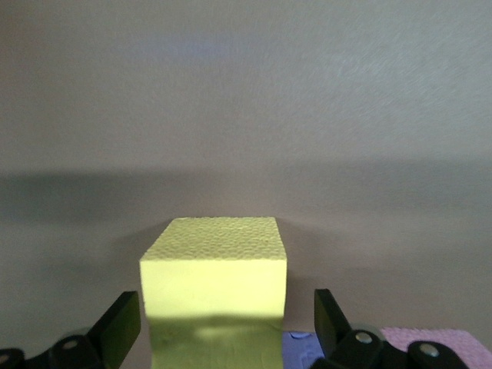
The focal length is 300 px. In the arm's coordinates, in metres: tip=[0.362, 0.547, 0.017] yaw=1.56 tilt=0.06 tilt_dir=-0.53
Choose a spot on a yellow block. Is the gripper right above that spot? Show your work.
Yellow block: at (214, 272)
Where the gripper would land: (228, 294)
Offset right in the picture ≈ -0.001 m
Offset up in the picture ≈ 0.032 m
Picture right, in the arm's axes = (cos(yaw), sin(yaw)) = (cos(1.56), sin(1.56)) = (0.011, 1.000)
Picture up, in the arm's axes = (-sin(yaw), cos(yaw)) = (-1.000, 0.011)
Move = offset right * picture right + offset up * picture up = -0.001 * (0.011, 1.000) + 0.032 * (-1.000, 0.011) = (-0.032, -0.001) m
Target = tip + move = (0.362, 0.547) + (-0.032, -0.001) = (0.330, 0.546) m
Distance to move = sqrt((-0.032)^2 + (-0.001)^2) = 0.032 m
Lined up (within 0.02 m)? 0.032 >= 0.02, so no
